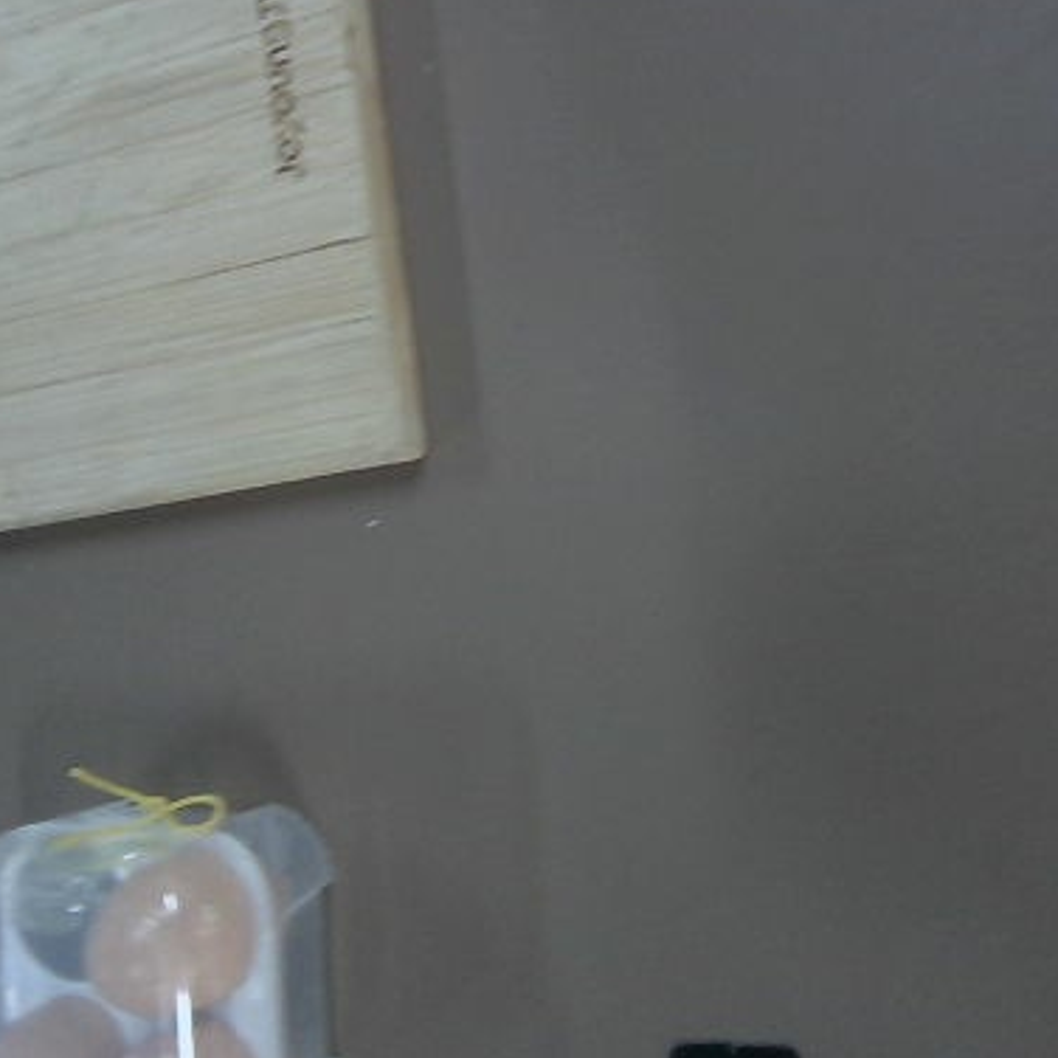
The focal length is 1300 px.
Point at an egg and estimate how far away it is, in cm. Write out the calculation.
Location: (173, 935)
Endpoints: (90, 979), (251, 898)
Span in the image = sqrt((251 - 90)^2 + (979 - 898)^2) = 180 px
Physical span: about 4.5 cm
Depth = focal length * physical span / span in the image = 1300 * 4.5 / 180 = 32.5 cm
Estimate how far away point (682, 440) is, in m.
0.352
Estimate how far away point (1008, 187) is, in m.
0.324
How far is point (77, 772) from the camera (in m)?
0.419
